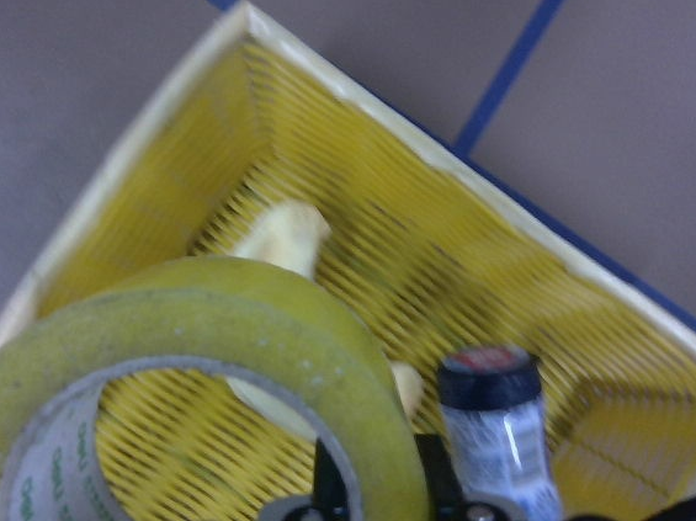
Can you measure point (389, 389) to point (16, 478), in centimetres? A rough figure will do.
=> Just about 8cm.
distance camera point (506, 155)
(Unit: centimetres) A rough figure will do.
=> That's 30cm.
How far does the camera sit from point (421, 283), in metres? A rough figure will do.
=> The depth is 0.29m.
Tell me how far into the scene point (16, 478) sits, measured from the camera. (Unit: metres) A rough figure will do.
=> Somewhere near 0.12m.
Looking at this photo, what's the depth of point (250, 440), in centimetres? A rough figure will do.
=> 29cm, roughly.
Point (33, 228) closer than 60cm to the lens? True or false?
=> true
